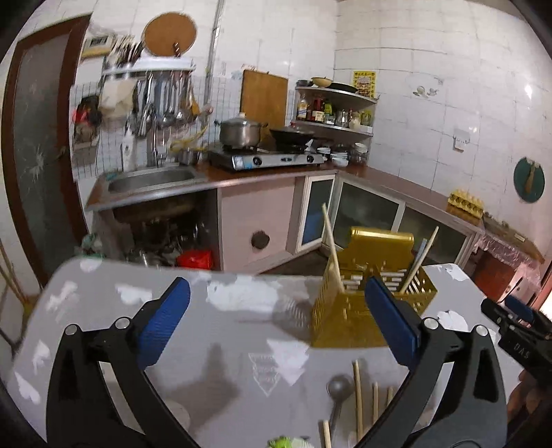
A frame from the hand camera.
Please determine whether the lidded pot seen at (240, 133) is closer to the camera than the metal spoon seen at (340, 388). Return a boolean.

False

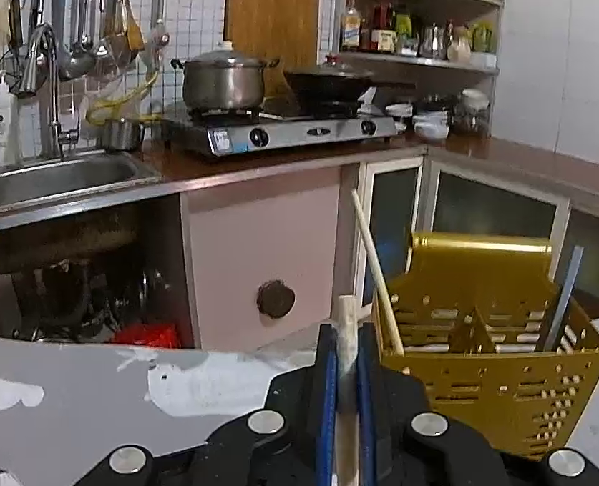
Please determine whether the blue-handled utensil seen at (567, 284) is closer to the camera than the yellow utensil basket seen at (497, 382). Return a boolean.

False

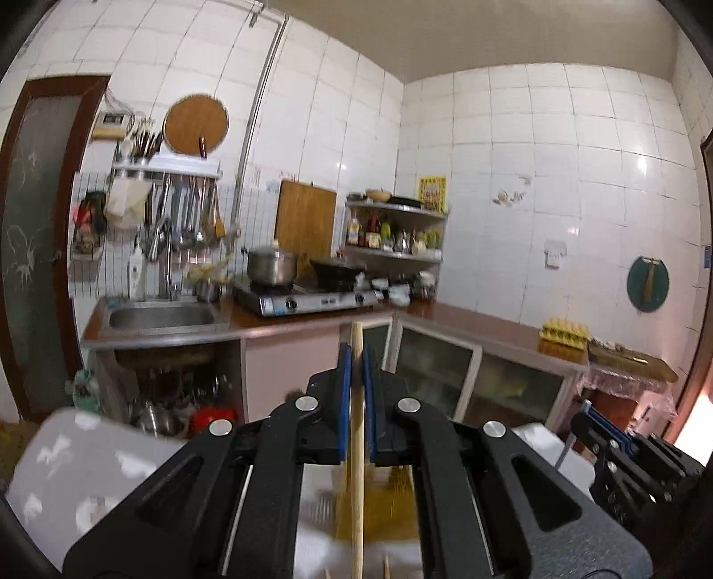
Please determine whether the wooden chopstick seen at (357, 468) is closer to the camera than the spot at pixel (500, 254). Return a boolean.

True

